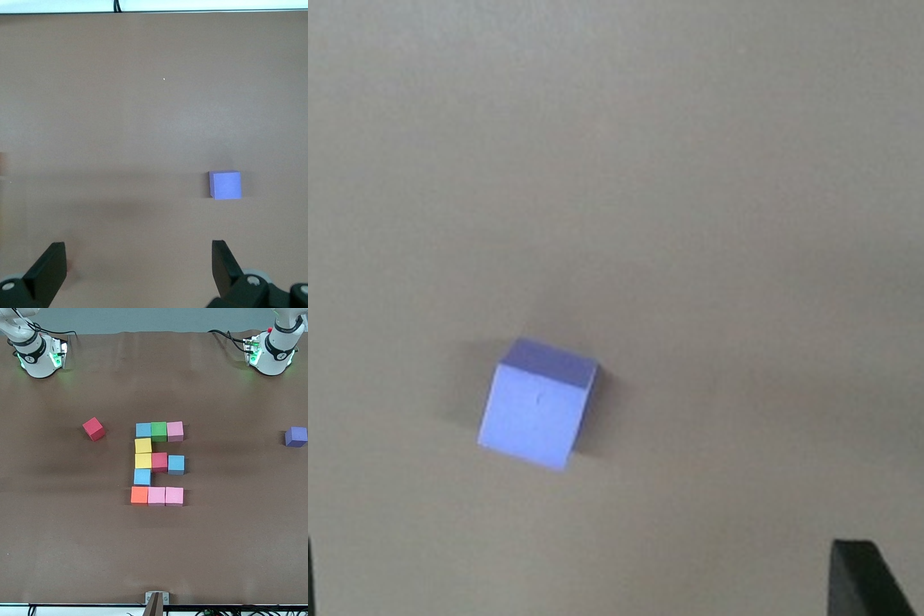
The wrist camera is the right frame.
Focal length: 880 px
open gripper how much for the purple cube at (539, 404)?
6.5cm

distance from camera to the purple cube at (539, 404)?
57.2cm

